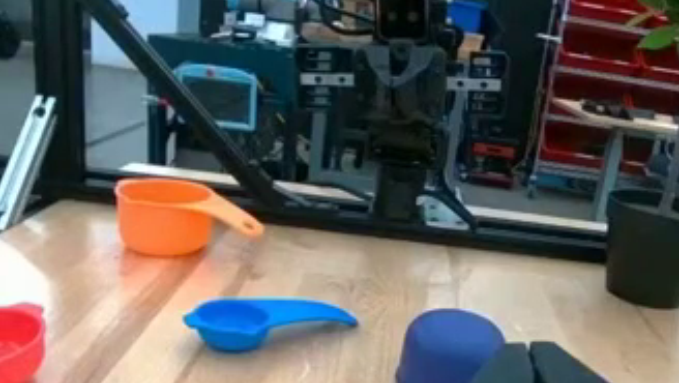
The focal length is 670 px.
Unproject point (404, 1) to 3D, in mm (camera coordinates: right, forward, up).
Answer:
(57, 580, 159)

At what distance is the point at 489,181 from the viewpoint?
13.868 ft

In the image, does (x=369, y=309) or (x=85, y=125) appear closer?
(x=369, y=309)

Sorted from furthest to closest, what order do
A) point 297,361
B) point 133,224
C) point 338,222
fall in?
point 338,222 → point 133,224 → point 297,361

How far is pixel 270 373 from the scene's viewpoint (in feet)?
1.453

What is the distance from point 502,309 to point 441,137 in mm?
212

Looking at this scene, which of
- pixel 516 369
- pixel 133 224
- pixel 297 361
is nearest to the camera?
pixel 516 369

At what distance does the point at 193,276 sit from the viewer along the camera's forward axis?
1.927 ft

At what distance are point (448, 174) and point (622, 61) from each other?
3471mm

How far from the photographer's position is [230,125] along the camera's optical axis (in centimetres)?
265.0

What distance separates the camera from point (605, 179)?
328.2 cm

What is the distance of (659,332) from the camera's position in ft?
1.794

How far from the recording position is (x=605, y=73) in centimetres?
378.6

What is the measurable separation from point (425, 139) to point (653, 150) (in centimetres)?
329.3

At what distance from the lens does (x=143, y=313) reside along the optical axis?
513 millimetres

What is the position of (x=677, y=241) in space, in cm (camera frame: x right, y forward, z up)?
(30.5, 56.5, -4.3)

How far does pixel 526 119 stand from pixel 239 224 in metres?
3.711

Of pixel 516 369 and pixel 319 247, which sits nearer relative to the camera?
pixel 516 369

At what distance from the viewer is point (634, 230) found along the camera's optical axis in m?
0.587

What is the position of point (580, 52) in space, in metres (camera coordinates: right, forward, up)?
(1.407, 3.826, 0.815)

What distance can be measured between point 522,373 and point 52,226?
651 mm

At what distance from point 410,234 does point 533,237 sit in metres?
0.136

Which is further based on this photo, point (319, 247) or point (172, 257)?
point (319, 247)
